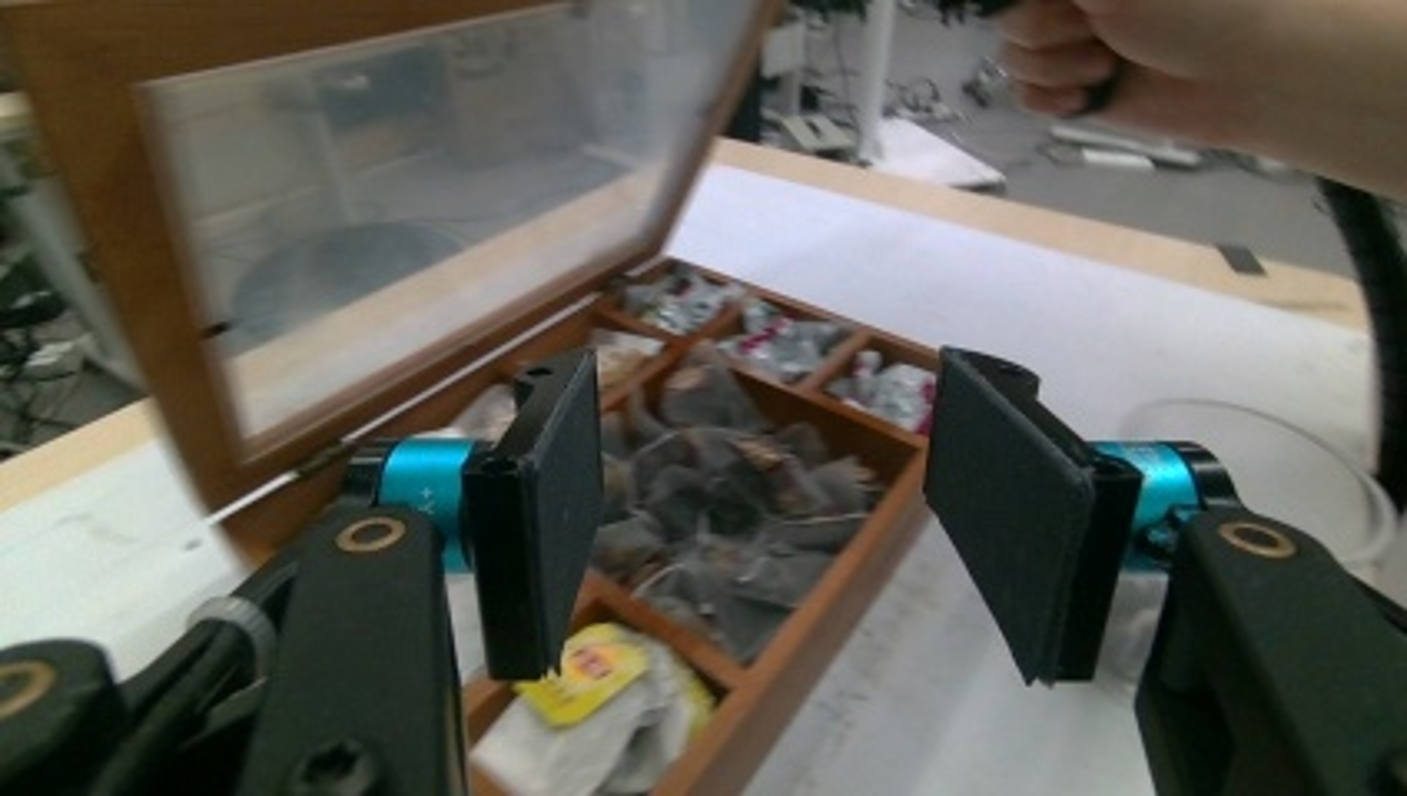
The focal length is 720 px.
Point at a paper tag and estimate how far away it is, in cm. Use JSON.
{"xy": [602, 658], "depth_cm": 21.2}
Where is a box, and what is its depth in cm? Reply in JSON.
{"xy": [379, 177], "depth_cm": 20.6}
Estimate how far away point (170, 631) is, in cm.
28.1
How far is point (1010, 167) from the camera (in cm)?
257.9
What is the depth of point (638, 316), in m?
0.38
